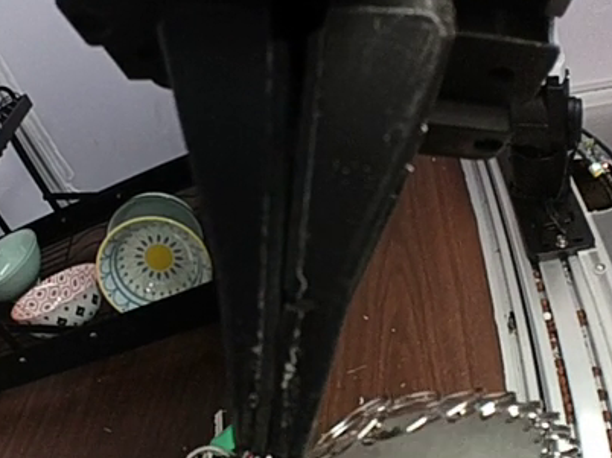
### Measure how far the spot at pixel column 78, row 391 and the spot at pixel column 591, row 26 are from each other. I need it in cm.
My estimate is 78.4cm.

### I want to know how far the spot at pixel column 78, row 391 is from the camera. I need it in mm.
It's 501mm away.

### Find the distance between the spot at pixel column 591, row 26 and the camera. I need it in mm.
About 587mm.

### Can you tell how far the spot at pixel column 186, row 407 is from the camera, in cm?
Around 45.2cm.

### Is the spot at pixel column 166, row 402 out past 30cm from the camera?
yes

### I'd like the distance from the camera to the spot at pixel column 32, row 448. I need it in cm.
45.2cm from the camera.

